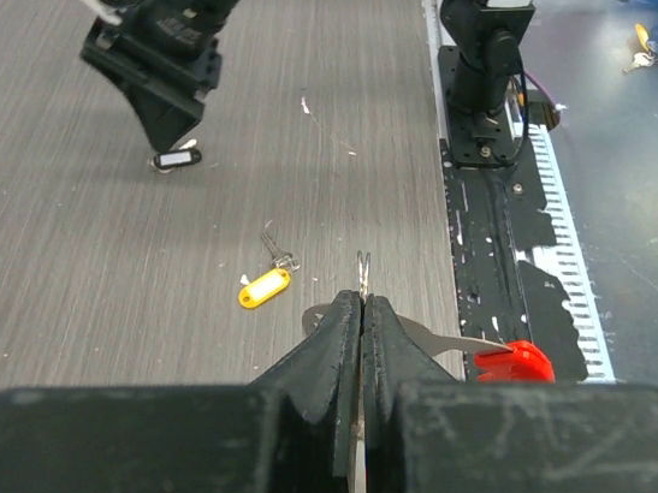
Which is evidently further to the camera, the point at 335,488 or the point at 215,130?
the point at 215,130

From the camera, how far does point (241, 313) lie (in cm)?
45.6

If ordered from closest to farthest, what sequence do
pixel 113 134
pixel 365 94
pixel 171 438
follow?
pixel 171 438 < pixel 113 134 < pixel 365 94

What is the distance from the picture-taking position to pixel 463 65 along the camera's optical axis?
1.778 ft

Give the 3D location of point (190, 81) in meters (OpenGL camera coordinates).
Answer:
(-0.110, 0.133, -0.424)

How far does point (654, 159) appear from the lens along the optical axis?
0.557 metres

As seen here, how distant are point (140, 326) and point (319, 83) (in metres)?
0.346

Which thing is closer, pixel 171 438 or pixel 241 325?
pixel 171 438

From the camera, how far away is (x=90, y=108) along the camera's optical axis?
593mm

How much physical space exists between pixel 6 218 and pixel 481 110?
0.493 metres

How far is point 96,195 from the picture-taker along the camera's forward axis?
0.526 metres

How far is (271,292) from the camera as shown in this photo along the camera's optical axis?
0.461 metres

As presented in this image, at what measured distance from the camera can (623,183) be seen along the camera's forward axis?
0.538 meters

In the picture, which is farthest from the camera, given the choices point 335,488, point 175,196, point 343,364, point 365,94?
point 365,94

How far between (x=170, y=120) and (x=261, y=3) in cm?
34.0

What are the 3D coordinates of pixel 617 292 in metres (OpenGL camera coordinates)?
(0.269, -0.043, -0.464)

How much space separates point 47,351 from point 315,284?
0.225m

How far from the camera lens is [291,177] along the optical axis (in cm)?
54.1

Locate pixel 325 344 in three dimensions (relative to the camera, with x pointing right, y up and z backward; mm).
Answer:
(-1, -19, -103)

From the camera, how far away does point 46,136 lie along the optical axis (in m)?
0.569

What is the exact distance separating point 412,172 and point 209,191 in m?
0.208

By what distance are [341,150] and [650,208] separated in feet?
1.089

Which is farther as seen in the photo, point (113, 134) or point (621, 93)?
point (621, 93)
